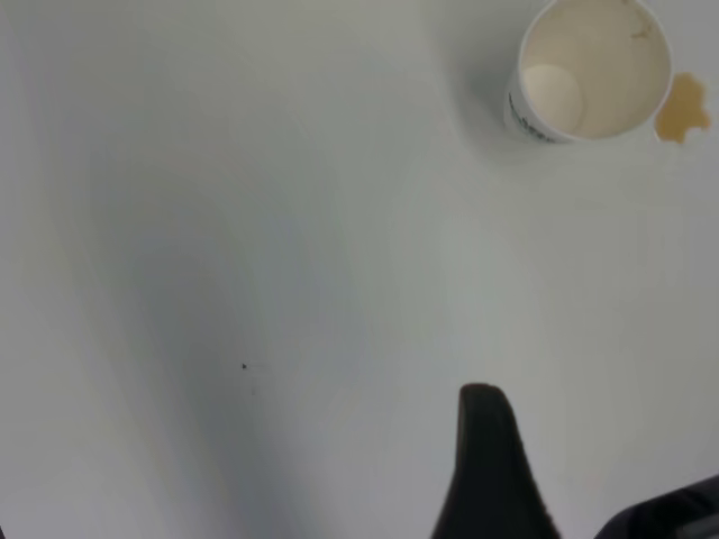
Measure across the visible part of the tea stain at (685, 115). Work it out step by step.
Actual span ≈ 4.7 cm
Edges: (674, 140), (700, 83)
Apparent span = sqrt((700 - 674)^2 + (140 - 83)^2) = 63 px
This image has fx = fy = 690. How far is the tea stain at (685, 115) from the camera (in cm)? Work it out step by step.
Depth = focal length * actual span / apparent span = 690 * 4.7 / 63 = 51.5 cm
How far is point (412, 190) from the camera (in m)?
0.520
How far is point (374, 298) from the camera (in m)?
0.522
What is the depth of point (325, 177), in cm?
51.8
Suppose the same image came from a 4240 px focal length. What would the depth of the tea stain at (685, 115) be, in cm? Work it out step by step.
Depth = focal length * actual span / apparent span = 4240 * 4.7 / 63 = 316.3 cm
